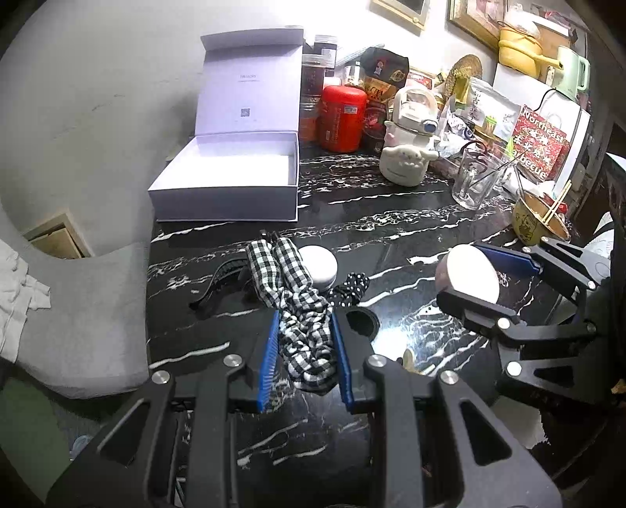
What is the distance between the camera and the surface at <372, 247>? about 31.7 cm
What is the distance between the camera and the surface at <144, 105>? about 44.1 cm
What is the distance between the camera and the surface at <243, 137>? about 45.1 cm
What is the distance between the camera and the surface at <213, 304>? about 24.2 cm
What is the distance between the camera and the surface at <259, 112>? about 43.3 cm
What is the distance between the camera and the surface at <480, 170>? about 36.9 cm
